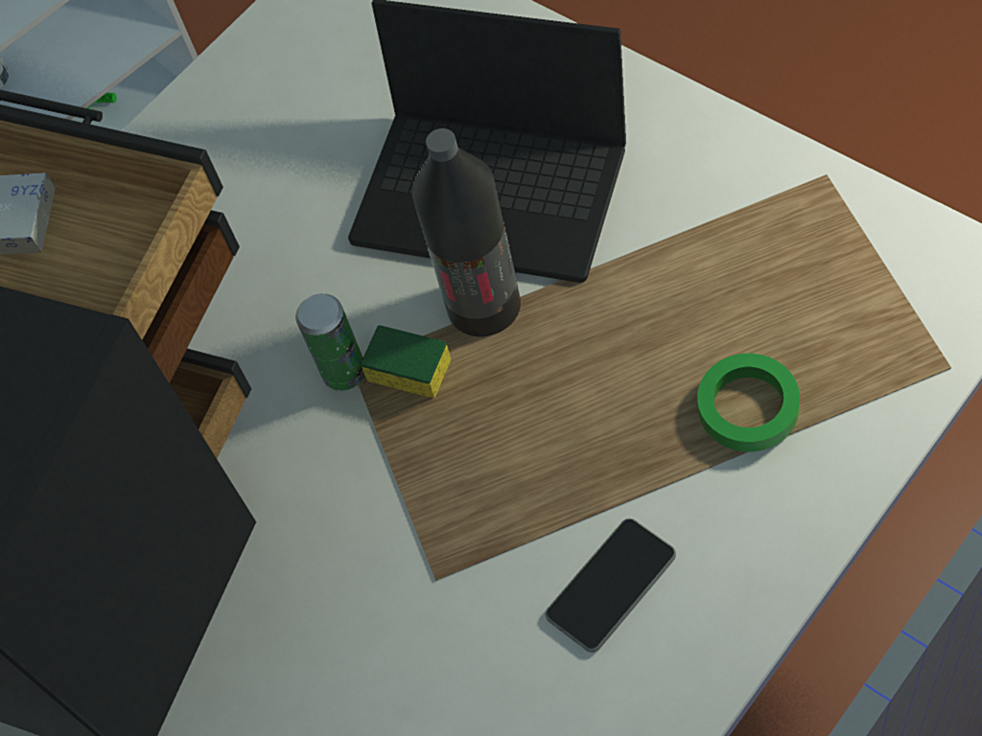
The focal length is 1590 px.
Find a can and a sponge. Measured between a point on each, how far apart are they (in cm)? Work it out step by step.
Can: at (331, 341), depth ≈ 173.7 cm
Sponge: at (406, 361), depth ≈ 179.4 cm
Offset in the image plane ≈ 8.2 cm
Depth offset = 179.4 - 173.7 = 5.7 cm
Total distance = √(offset in the image plane² + depth offset²) = √(8.2² + 5.7²) = 10.0 cm
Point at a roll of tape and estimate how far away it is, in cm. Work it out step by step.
Pixel: (755, 370)
Edge pixels: (697, 402), (799, 402)
Size in pixels = 799 - 697 = 102 px
Real size ≈ 10.9 cm
Depth = focal length · real size / size in pixels = 1590 · 10.9 / 102 = 169.9 cm
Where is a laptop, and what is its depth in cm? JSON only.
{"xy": [506, 119], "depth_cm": 196.2}
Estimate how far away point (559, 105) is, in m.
1.916
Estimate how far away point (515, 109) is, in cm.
194.4
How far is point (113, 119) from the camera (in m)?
3.017
